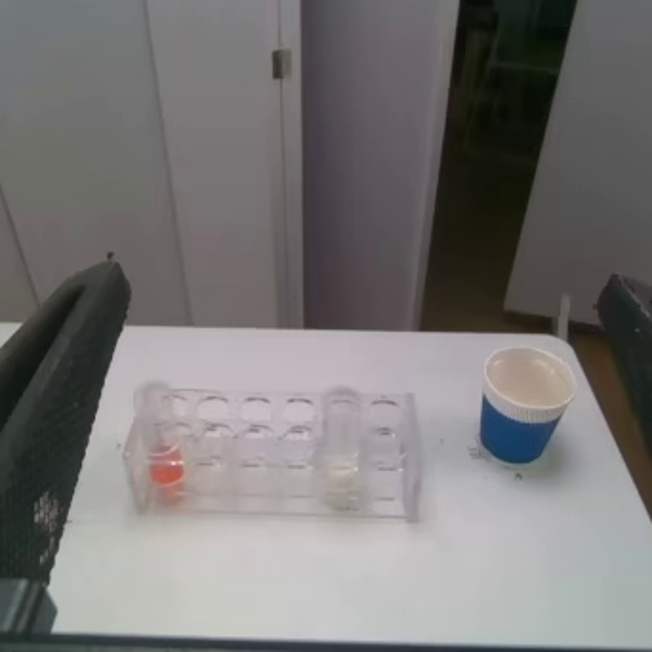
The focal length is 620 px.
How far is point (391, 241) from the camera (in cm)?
132.1
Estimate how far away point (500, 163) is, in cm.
260.1
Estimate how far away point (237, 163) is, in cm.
114.2
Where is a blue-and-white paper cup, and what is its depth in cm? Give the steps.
Pixel: (530, 382)
Endpoints: (523, 461), (532, 349)
Size in the image = sqrt((532 - 523)**2 + (461 - 349)**2) = 112 px
True size ~ 10.0 cm
Depth = focal length * true size / size in the image = 620 * 10.0 / 112 = 55.4 cm
